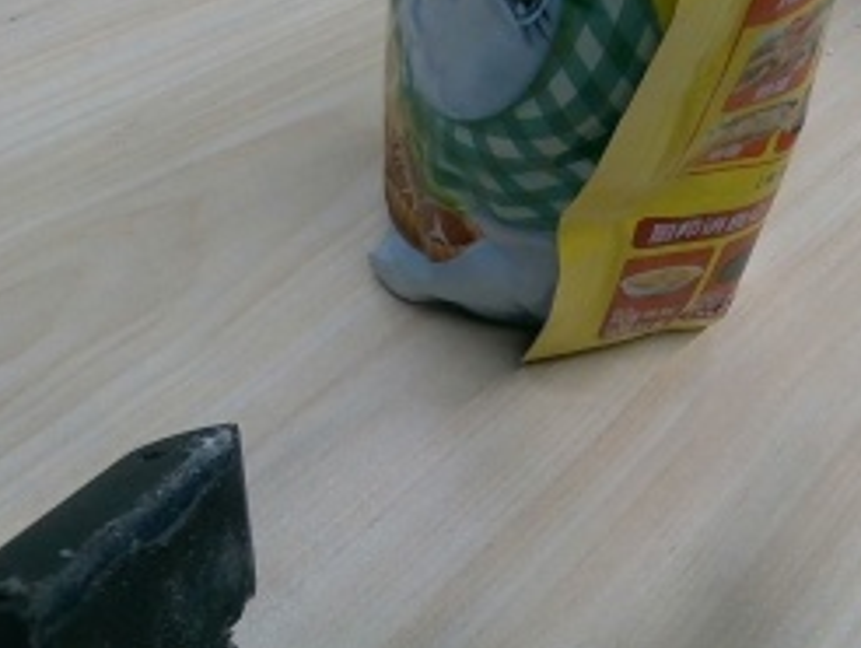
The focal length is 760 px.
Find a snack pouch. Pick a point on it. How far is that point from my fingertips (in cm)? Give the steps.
Where the fingertips would meet: at (604, 456), depth ≈ 11.4 cm
Snack pouch: at (596, 103), depth ≈ 9.9 cm
Forward = object depth − fingertip depth = 9.9 − 11.4 = -1.5 cm
Right of the fingertips ≈ -0.2 cm
Down from the fingertips ≈ -4.7 cm
Straight-line distance = √(forward² + right² + down²) = √((-1.5)² + (-0.2)² + (-4.7)²) = 4.9 cm
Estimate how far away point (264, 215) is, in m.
0.18
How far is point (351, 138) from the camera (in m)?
0.20
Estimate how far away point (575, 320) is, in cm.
14.3
